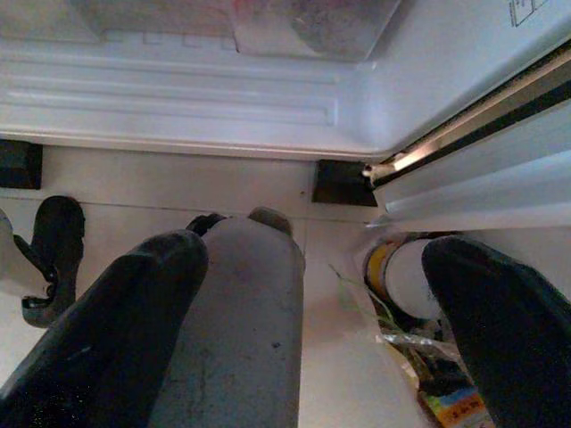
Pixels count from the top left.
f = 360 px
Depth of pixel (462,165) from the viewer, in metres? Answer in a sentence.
Pixel (462,165) is at a depth of 0.301 m.
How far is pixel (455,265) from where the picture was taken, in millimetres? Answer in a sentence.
Looking through the camera, pixel (455,265) is about 90 mm away.
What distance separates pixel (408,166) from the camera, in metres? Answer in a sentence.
From the lens, pixel (408,166) is about 0.423 m away.
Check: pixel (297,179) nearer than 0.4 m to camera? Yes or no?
no
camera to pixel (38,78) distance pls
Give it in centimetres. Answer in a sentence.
Seen from the camera, pixel (38,78) lies at a depth of 47.4 cm.
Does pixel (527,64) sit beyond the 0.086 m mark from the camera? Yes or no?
yes
